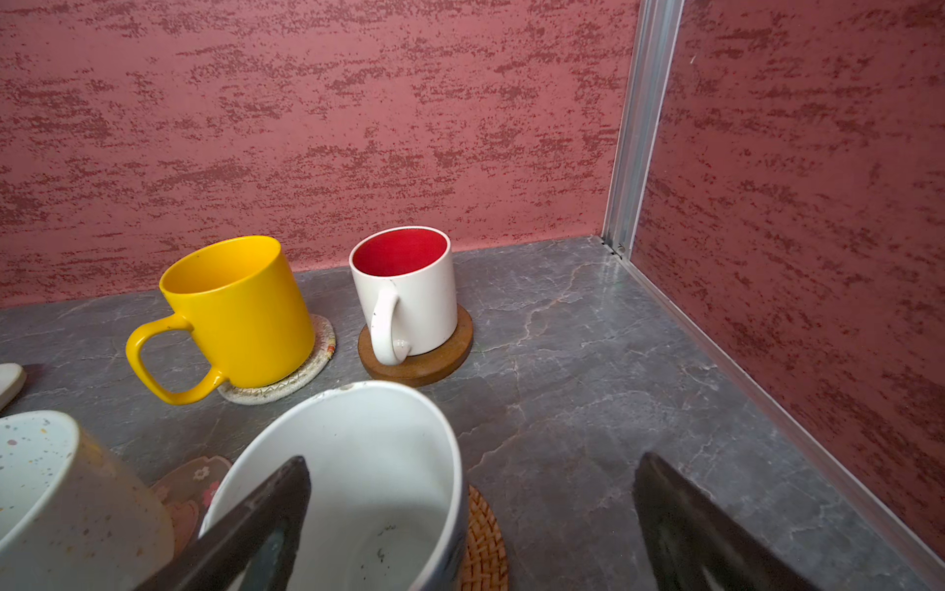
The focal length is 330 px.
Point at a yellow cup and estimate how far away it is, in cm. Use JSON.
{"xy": [231, 292], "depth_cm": 22.7}
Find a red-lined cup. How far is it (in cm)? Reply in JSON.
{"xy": [401, 261], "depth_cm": 31.7}
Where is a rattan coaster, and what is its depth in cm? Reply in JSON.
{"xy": [487, 561], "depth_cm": 17.6}
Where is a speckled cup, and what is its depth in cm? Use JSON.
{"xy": [86, 534], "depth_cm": 13.5}
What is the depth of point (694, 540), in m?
0.070
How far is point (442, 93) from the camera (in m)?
0.390
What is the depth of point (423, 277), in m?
0.249
